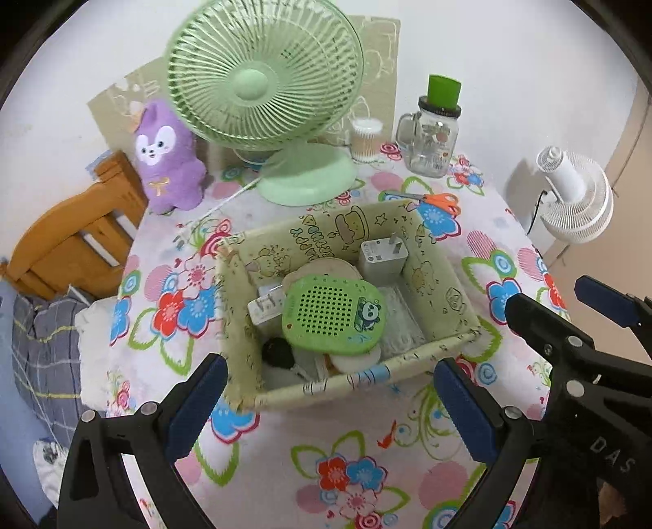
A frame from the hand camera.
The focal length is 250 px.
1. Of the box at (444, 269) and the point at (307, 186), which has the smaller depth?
the box at (444, 269)
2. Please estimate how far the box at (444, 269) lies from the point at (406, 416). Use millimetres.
151 millimetres
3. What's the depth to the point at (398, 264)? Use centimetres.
25.2 centimetres
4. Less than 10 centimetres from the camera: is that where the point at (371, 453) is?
no
